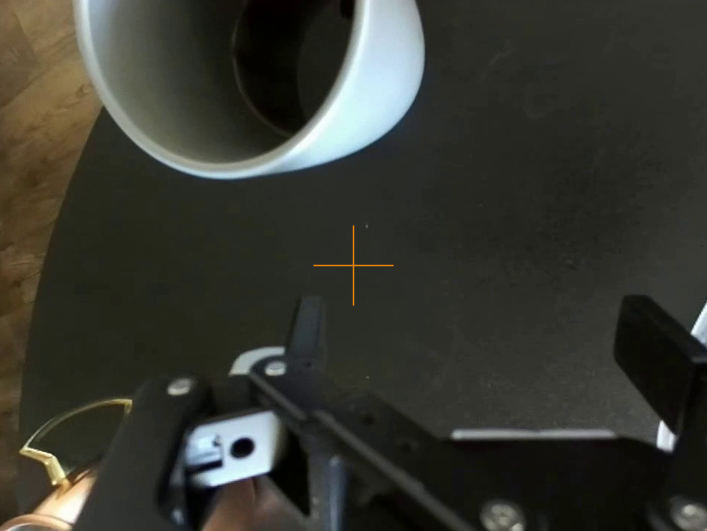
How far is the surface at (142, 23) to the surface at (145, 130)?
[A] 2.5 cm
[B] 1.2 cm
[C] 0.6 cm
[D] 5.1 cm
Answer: [D]
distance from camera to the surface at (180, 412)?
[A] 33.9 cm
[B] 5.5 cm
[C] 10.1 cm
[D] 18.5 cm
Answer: [C]
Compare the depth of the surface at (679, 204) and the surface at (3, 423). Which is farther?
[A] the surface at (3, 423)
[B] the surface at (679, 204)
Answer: [A]
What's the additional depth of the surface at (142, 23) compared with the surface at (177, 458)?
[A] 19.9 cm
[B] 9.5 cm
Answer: [B]
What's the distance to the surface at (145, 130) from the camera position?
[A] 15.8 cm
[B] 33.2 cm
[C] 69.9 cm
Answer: [A]
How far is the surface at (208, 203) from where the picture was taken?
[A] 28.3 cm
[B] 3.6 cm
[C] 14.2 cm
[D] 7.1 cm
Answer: [A]
